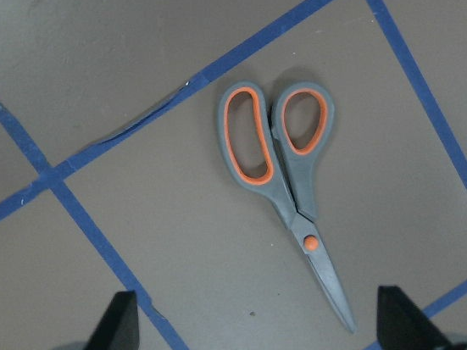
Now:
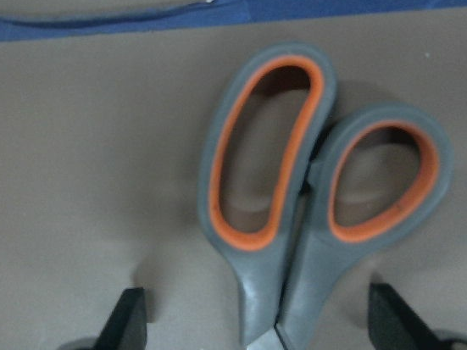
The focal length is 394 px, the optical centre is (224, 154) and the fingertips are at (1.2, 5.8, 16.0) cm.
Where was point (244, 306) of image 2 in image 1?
[278, 209]
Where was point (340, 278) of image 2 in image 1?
[314, 173]
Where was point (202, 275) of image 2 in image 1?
[250, 208]
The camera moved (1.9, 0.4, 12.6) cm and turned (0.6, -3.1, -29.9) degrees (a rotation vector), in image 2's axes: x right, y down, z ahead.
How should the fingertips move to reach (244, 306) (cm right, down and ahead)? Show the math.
Same point in image 1: (278, 209)
Lens distortion: small
With the camera's turn undone = (278, 209) rotated by (-0.6, 3.1, 29.9) degrees = (263, 239)
Disparity in y = 239 - 306 = -67 px
Pixels from centre = 239 - 154 = 85 px
Depth = (focal length * move down - pixels from centre * move ahead) / disparity = (394 * 0.4 - 85 * 12.6) / (-67) = (157.6 - 1071) / (-67) = -913.4 / (-67) = 13.6 cm
Right of the camera = (x - centre x) * depth / focal length = (244 - 224) * 13.6 / 394 = 0.7 cm
Down from the camera = (y - centre y) * depth / focal length = (306 - 154) * 13.6 / 394 = 5.2 cm
Offset = (right, down, depth) - fingertips = (0.7, 5.2, 13.6) - (1.2, 5.8, 16.0) = (-0.5, -0.6, -2.4) cm
Between the fingers? yes
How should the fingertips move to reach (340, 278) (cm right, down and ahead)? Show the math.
Same point in image 1: (314, 173)
Lens distortion: small
With the camera's turn undone = (314, 173) rotated by (-0.6, 3.1, 29.9) degrees = (313, 226)
Disparity in y = 226 - 278 = -52 px
Pixels from centre = 226 - 154 = 72 px
Depth = (focal length * move down - pixels from centre * move ahead) / disparity = (394 * 0.4 - 72 * 12.6) / (-52) = (157.6 - 907.2) / (-52) = -749.6 / (-52) = 14.4 cm
Right of the camera = (x - centre x) * depth / focal length = (340 - 224) * 14.4 / 394 = 4.2 cm
Down from the camera = (y - centre y) * depth / focal length = (278 - 154) * 14.4 / 394 = 4.5 cm
Offset = (right, down, depth) - fingertips = (4.2, 4.5, 14.4) - (1.2, 5.8, 16.0) = (3.0, -1.3, -1.6) cm
Between the fingers? maybe
